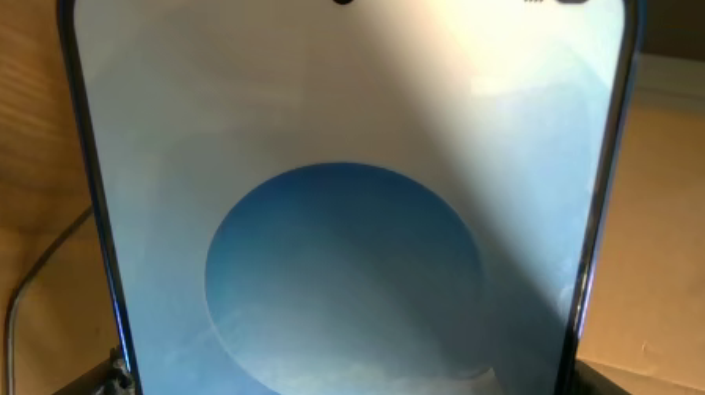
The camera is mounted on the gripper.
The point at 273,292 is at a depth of 8.2 cm.
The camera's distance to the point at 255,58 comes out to 7.0 cm.
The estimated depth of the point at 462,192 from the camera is 7.5 cm.
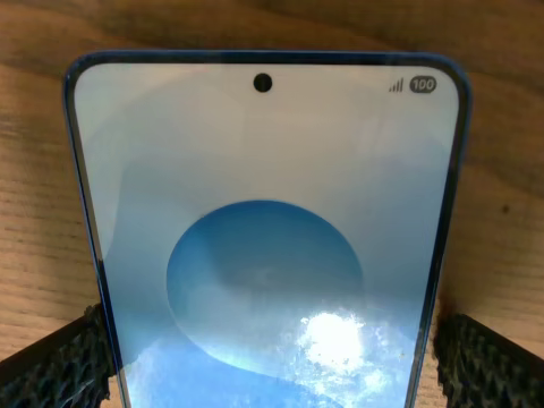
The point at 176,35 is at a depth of 7.1 cm.
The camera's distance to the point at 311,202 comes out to 7.3 cm.
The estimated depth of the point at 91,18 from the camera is 7.1 cm.
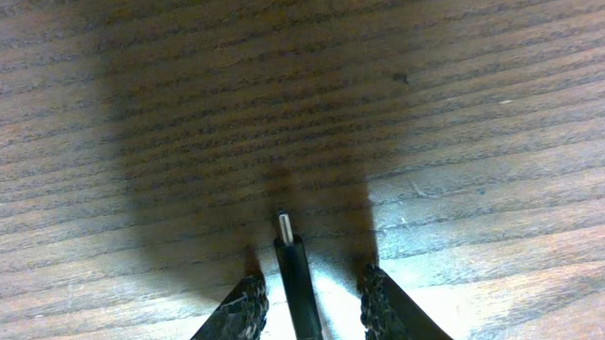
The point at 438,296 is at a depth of 9.7 cm.
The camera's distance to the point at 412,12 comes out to 7.1 cm.
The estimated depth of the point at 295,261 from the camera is 8.7 cm.
